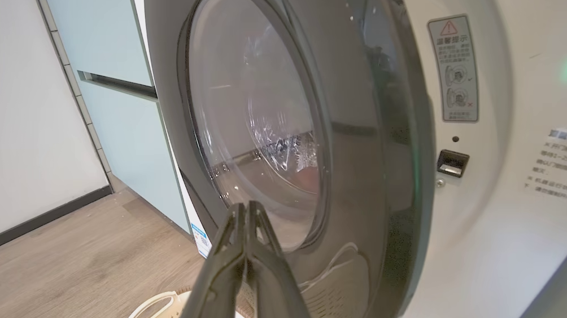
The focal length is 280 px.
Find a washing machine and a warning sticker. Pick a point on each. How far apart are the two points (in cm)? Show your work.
Washing machine: at (459, 74), depth: about 20.7 cm
Warning sticker: at (449, 29), depth: about 19.8 cm
Offset across the image: about 3.4 cm
Depth offset = 20.7 - 19.8 = 0.9 cm
Total distance = sqrt(offset across the image^2 + depth offset^2) = sqrt(3.4^2 + 0.9^2) = 3.5 cm
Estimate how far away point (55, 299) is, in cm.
76.4
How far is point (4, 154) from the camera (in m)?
0.921
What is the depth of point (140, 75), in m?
0.564
